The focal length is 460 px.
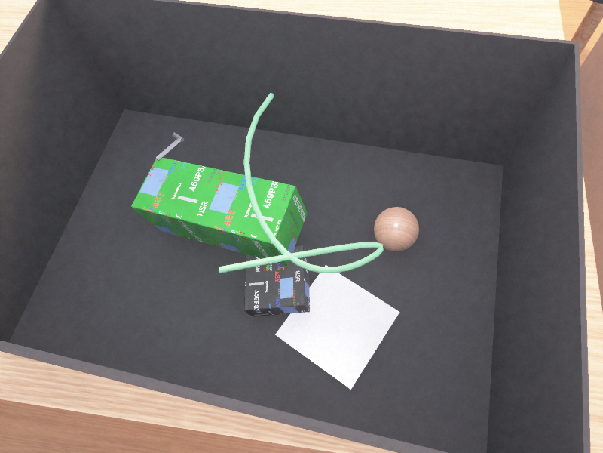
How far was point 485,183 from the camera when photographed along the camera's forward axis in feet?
2.084

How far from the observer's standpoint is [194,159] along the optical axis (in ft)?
2.258

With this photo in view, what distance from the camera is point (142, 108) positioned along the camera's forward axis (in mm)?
726

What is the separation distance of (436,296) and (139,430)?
3.084ft

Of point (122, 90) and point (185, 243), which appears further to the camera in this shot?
point (122, 90)

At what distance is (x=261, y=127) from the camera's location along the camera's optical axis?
2.287 ft

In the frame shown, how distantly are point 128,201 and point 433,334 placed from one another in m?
0.458

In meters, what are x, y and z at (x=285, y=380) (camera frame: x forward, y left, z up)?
(0.540, 0.019, -0.182)

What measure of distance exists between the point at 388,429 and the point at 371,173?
13.24 inches

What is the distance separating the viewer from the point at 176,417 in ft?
1.752

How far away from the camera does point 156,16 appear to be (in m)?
0.545

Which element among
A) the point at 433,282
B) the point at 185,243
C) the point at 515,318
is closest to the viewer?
the point at 515,318

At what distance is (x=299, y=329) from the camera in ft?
1.832

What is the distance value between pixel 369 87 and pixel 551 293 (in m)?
0.317

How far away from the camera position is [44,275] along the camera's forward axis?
62.2cm

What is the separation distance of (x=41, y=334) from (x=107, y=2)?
42.1cm

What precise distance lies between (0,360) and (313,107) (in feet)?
1.713

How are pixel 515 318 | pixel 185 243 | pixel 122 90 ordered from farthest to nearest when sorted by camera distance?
pixel 122 90 → pixel 185 243 → pixel 515 318

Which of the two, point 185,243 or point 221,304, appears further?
point 185,243

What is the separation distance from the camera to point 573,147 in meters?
0.406

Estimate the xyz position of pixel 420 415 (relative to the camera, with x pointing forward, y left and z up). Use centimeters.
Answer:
(51.3, -13.4, -21.3)

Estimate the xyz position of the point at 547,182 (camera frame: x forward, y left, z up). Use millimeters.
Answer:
(456, -246, 44)
